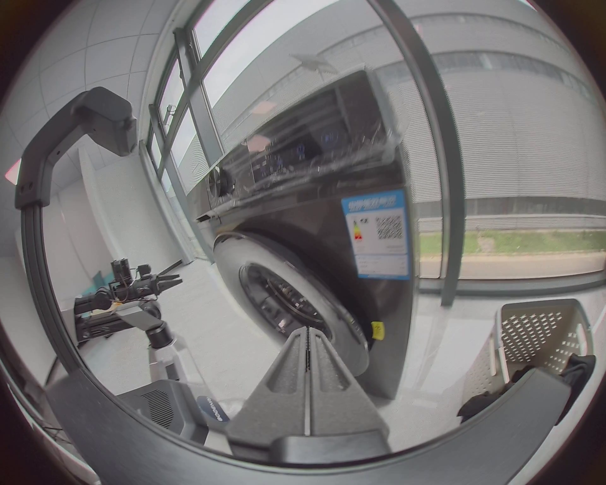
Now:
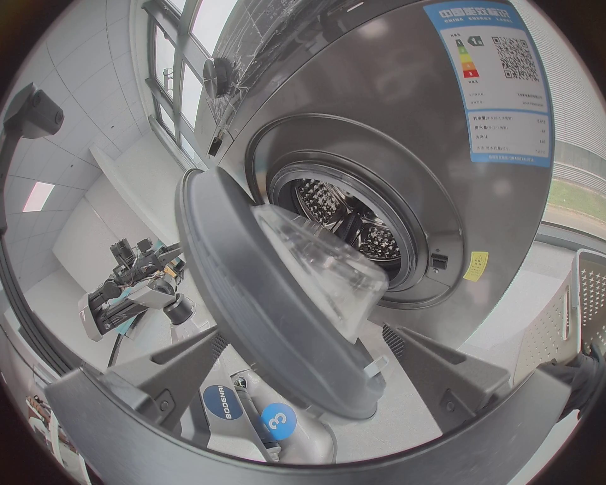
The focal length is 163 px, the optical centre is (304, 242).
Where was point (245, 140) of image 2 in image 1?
[227, 227]
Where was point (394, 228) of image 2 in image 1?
[318, 305]
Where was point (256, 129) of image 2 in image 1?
[237, 225]
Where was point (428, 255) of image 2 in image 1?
[348, 324]
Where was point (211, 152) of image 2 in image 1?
[199, 219]
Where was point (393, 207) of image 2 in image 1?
[319, 293]
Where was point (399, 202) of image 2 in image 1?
[322, 291]
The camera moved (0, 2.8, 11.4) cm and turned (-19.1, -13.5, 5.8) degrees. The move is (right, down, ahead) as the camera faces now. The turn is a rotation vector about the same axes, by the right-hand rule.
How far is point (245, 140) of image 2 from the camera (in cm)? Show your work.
Match in image 1: (227, 227)
Lens distortion: too large to triangulate
Depth: about 22.8 cm
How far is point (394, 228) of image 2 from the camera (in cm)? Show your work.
Match in image 1: (318, 305)
Lens distortion: too large to triangulate
Depth: about 18.6 cm
